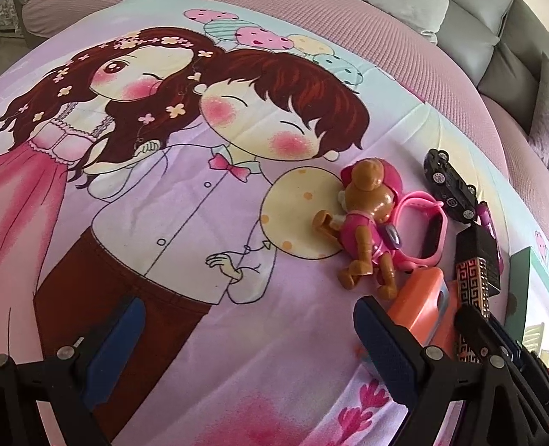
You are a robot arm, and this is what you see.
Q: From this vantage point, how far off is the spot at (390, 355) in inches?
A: 3.1
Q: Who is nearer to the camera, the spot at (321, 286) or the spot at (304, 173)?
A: spot at (321, 286)
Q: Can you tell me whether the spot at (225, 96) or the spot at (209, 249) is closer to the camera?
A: spot at (209, 249)
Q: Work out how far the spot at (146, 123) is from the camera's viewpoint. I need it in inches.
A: 5.9
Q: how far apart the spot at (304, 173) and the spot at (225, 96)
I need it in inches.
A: 3.3
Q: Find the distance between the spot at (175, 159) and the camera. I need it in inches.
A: 5.8
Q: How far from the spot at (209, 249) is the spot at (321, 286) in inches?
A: 2.5
